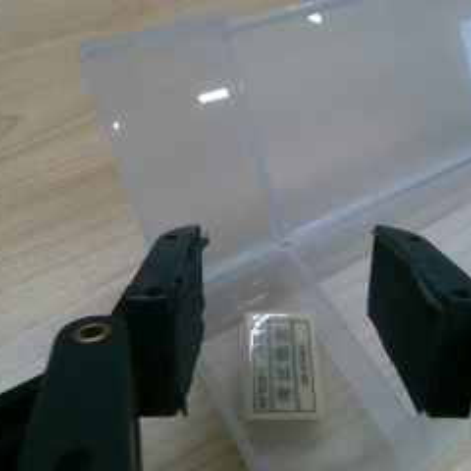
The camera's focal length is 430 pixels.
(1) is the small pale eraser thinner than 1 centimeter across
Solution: nope
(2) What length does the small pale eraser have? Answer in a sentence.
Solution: It comes to about 3.4 centimeters.
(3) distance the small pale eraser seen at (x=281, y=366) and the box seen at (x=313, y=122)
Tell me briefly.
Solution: Straight line: 8.1 centimeters.
